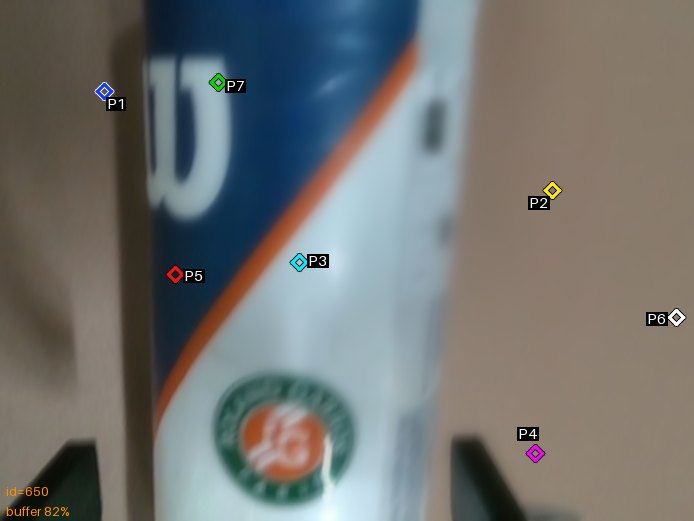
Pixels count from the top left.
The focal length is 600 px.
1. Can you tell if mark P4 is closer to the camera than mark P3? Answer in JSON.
{"value": false}
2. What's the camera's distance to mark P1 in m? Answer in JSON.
{"value_m": 0.157}
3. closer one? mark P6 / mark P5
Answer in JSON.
{"value": "mark P5"}
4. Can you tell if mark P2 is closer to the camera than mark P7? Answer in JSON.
{"value": false}
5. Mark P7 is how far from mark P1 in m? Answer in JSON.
{"value_m": 0.058}
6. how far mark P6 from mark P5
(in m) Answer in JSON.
{"value_m": 0.216}
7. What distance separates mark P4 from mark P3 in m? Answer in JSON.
{"value_m": 0.172}
